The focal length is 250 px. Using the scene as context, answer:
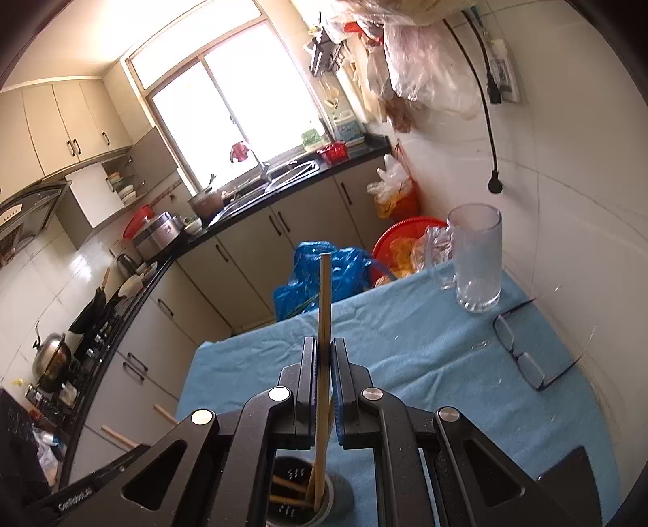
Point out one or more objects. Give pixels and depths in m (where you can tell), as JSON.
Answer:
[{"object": "glass mug", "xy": [478, 259]}, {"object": "dark round holder", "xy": [299, 490], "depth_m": 0.185}]

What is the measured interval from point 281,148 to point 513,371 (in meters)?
1.844

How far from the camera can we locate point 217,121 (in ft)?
4.820

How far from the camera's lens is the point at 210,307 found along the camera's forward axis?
1609mm

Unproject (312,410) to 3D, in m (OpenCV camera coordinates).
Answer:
(-0.002, 0.044, 0.077)

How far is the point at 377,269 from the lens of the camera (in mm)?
711

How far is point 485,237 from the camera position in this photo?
261 mm

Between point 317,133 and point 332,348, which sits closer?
point 332,348

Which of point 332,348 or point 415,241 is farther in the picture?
point 415,241

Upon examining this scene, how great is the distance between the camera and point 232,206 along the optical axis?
1.539m

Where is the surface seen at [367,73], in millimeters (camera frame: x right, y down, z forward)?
(146, -627, 556)

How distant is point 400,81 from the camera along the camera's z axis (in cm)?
36.6

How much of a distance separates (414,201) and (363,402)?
112.1 cm

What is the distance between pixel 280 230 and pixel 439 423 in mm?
1349

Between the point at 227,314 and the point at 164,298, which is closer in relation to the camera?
the point at 164,298

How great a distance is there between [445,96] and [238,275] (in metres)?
1.416

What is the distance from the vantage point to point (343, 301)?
488 millimetres

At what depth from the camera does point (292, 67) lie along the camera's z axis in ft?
4.191
